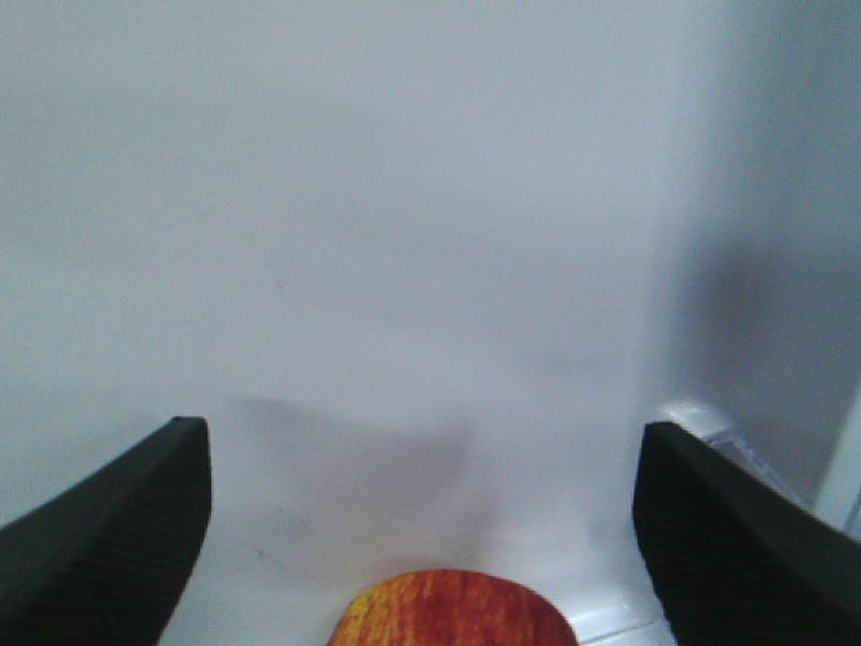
the apple at (x=428, y=606) vertical displacement from gripper boresight, wrist camera ... Down: 6.8 cm.
